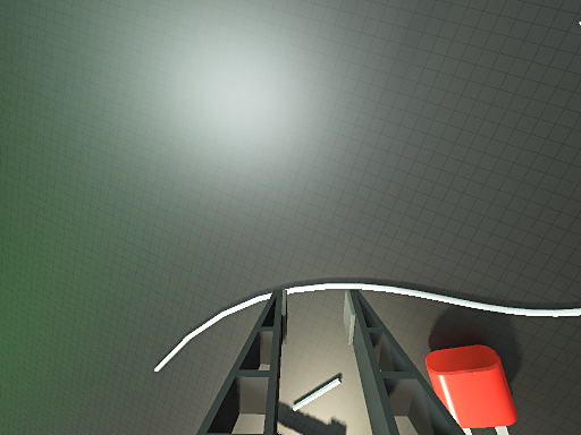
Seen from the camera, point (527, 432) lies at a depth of 21.0 cm.
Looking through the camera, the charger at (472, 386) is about 18.9 cm away.
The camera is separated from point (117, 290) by 29.1 cm.
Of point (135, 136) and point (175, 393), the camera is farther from point (175, 393).
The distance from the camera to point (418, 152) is 19.4 cm.
